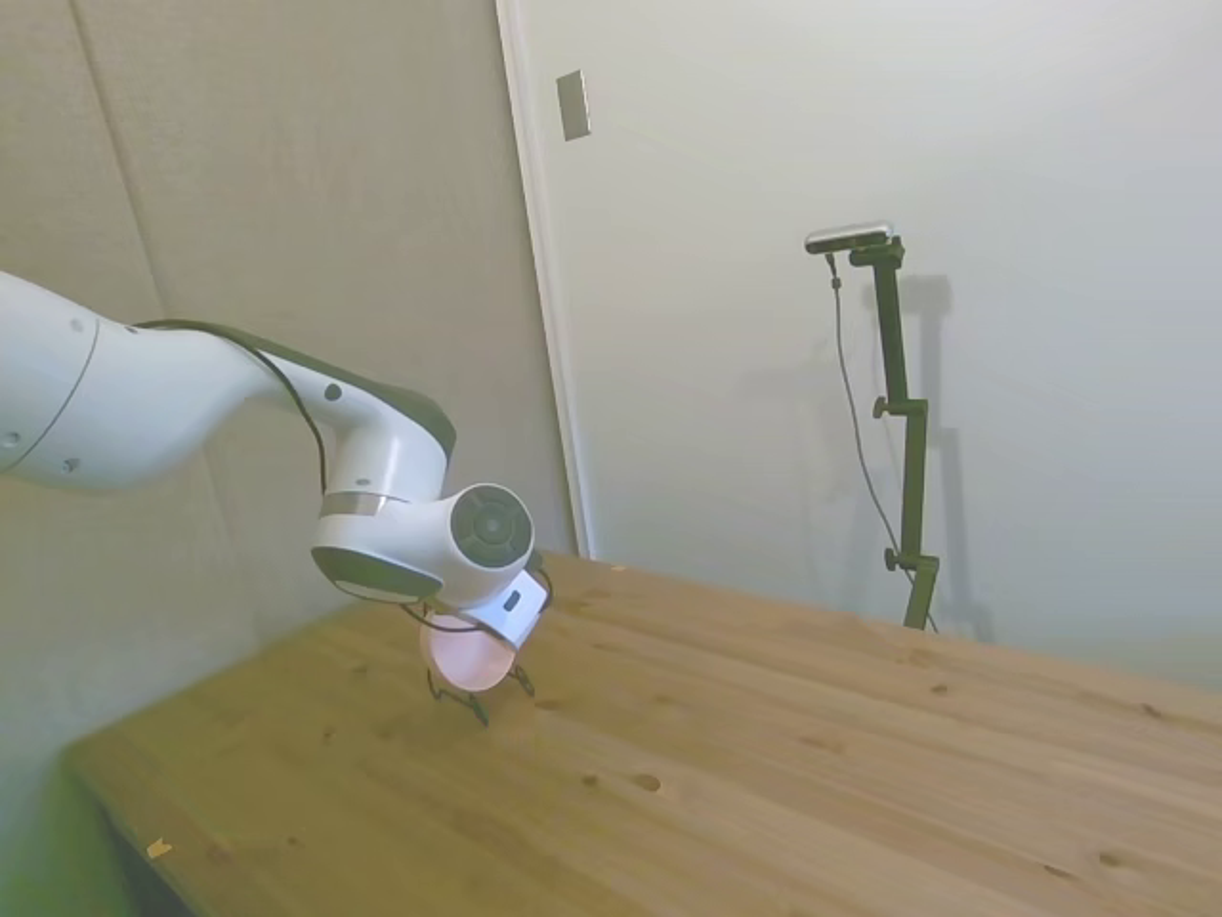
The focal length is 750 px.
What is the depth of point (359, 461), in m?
0.622
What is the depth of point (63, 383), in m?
0.415
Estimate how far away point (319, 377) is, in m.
0.585
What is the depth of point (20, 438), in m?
0.412
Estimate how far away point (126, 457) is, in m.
0.450
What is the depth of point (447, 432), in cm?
66.8
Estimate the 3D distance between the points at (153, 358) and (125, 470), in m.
0.072
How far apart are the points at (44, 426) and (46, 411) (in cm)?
0.9
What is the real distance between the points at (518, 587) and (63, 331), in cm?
43.2
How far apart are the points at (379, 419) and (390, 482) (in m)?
0.056
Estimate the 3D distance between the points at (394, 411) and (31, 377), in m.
0.265
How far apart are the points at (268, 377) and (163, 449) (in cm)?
10.1
